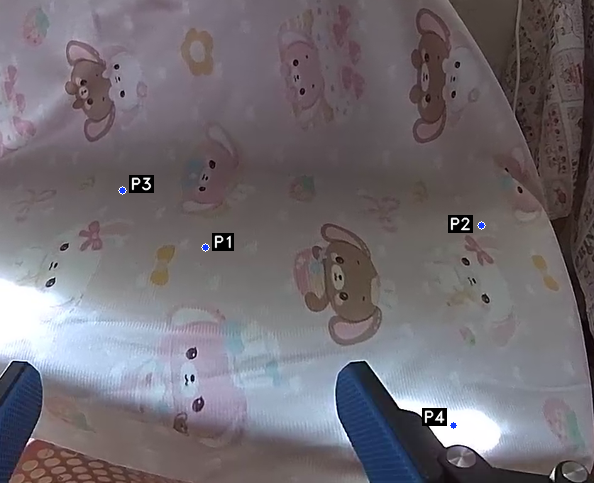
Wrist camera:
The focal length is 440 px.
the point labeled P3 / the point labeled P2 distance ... 0.279 meters
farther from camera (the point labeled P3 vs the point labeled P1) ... The point labeled P3
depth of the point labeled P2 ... 0.322 meters
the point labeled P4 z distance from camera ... 0.189 meters
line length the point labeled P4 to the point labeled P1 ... 0.178 meters
